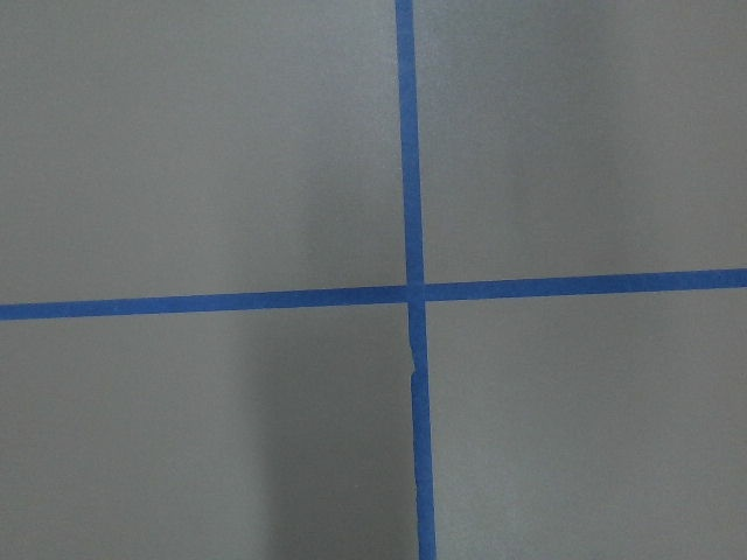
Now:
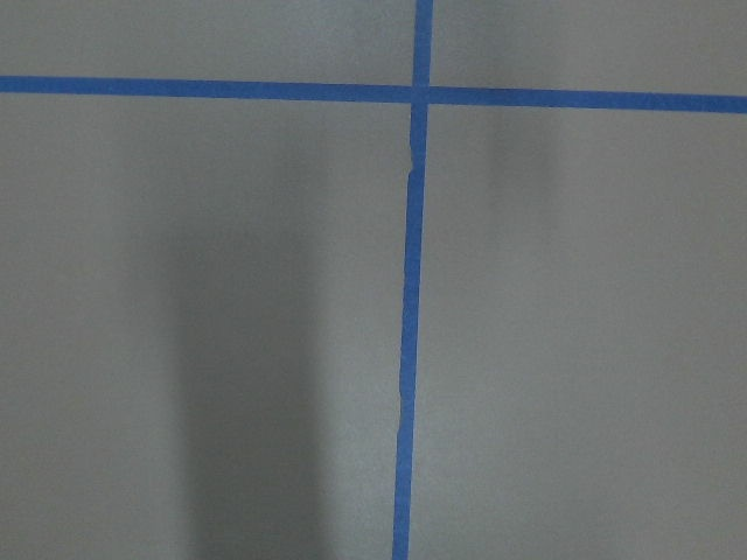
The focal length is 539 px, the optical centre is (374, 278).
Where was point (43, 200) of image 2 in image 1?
[58, 418]
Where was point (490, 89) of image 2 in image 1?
[490, 278]
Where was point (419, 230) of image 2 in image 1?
[429, 431]
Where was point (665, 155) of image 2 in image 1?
[696, 334]
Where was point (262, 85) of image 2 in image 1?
[258, 293]
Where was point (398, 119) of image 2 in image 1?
[396, 316]
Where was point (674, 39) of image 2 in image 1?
[687, 209]
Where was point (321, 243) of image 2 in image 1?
[327, 449]
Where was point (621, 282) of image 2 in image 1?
[663, 479]
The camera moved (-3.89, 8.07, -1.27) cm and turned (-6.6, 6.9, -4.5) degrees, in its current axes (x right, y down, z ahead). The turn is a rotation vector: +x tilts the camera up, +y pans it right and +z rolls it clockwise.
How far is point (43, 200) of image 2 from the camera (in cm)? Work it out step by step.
Match in image 1: (58, 418)
Lens distortion: small
Corrected for the turn = (58, 418) rotated by (6.6, -6.9, 4.5) degrees = (-37, 333)
Disparity in y = 333 − 200 = 133 px
Pixels from centre = 333 − 278 = 55 px
Depth = (focal length × move down − pixels from centre × move ahead) ÷ disparity = (539 × 8.07 − 55 × (-1.27)) ÷ 133 = (4349.73 − (-69.85)) ÷ 133 = 4419.58 ÷ 133 = 33.2 cm
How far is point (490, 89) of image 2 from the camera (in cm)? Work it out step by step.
Match in image 1: (490, 278)
Lens distortion: small
Corrected for the turn = (490, 278) rotated by (6.6, -6.9, 4.5) degrees = (426, 223)
Disparity in y = 223 − 89 = 134 px
Pixels from centre = 223 − 278 = -55 px
Depth = (focal length × move down − pixels from centre × move ahead) ÷ disparity = (539 × 8.07 − (-55) × (-1.27)) ÷ 134 = (4349.73 − 69.85) ÷ 134 = 4279.88 ÷ 134 = 31.9 cm
